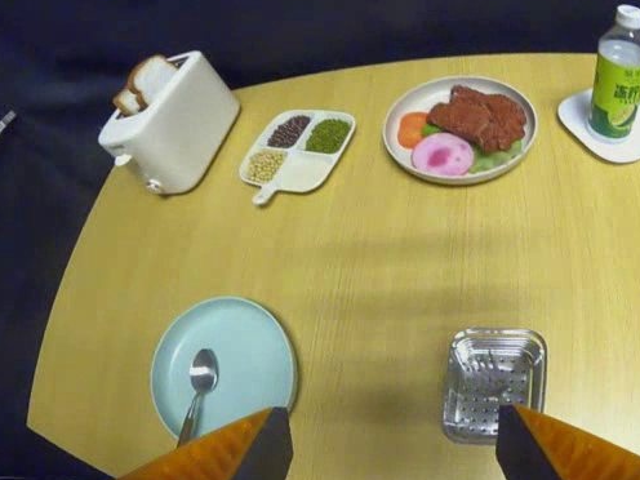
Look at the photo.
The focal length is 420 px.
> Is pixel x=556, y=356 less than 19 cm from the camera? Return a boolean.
false
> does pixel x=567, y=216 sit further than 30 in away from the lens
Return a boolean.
false
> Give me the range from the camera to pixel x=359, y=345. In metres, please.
Pixel x=359, y=345 has a depth from the camera of 0.435 m.
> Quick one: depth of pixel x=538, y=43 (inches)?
The distance between the lens and pixel x=538, y=43 is 24.8 in.
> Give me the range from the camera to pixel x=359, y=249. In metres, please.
The distance from the camera to pixel x=359, y=249 is 0.503 m.
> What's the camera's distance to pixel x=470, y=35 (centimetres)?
The camera sees pixel x=470, y=35 at a depth of 65.2 cm.
